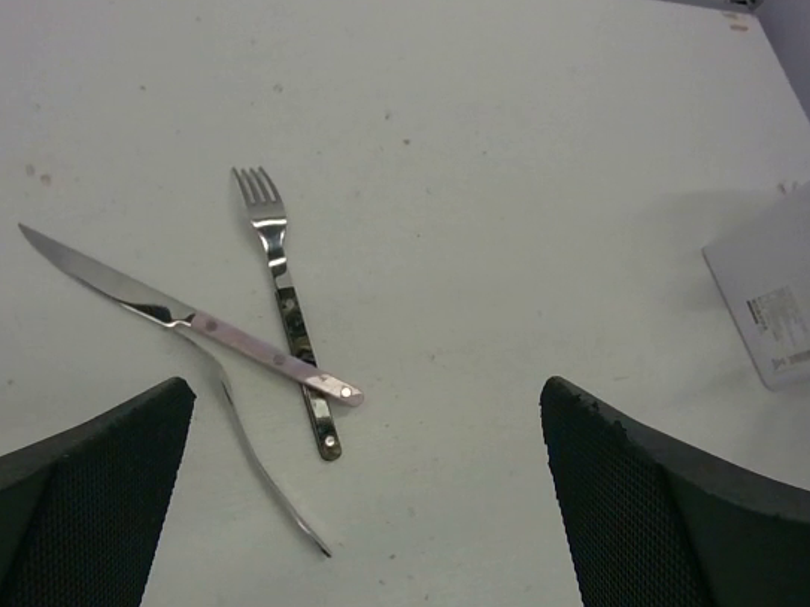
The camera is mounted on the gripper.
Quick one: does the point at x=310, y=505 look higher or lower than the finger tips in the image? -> lower
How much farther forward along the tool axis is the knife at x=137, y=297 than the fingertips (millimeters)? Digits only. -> 170
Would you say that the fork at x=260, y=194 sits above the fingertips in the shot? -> yes
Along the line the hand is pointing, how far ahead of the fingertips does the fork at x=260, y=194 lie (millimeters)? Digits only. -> 248
